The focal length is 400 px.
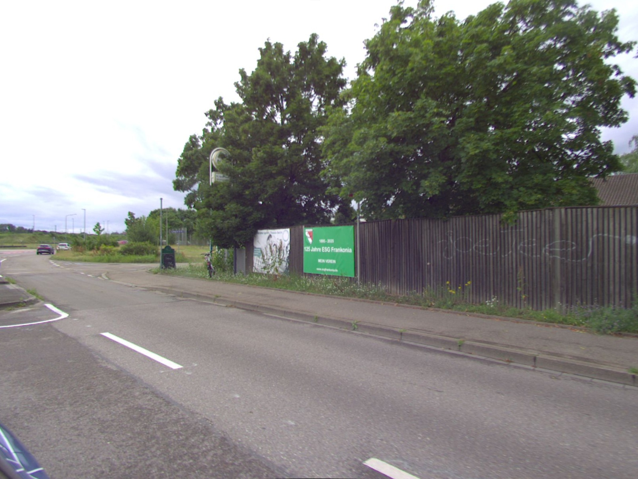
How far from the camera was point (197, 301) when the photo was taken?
11.3 metres

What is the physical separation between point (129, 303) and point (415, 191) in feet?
26.6

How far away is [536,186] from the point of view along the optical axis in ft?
27.1

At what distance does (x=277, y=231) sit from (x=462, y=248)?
7620 millimetres

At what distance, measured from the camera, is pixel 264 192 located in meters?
15.2

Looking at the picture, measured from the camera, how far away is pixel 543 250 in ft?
25.0

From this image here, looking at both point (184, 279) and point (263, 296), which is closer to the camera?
point (263, 296)

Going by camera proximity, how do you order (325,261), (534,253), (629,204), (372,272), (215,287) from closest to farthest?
(629,204) → (534,253) → (372,272) → (325,261) → (215,287)

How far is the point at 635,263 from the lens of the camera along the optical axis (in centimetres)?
668

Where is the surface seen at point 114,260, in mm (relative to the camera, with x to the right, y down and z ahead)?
(-20080, 1976, 38988)

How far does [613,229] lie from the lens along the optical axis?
22.5 ft

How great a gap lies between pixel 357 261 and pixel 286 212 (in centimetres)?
678

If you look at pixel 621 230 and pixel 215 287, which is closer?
pixel 621 230

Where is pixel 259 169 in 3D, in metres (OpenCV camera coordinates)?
(-2.17, -2.49, 14.52)

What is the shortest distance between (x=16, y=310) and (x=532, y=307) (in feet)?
37.3

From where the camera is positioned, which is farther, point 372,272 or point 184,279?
point 184,279

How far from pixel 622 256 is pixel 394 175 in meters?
4.59

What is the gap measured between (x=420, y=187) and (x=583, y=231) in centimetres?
336

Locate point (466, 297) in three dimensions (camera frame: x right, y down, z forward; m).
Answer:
(3.21, 1.24, 8.67)

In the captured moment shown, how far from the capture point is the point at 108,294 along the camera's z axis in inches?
501

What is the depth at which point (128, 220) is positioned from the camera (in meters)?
54.8

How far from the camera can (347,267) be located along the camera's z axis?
11916 millimetres

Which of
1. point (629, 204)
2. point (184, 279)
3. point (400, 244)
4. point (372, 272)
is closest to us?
point (629, 204)
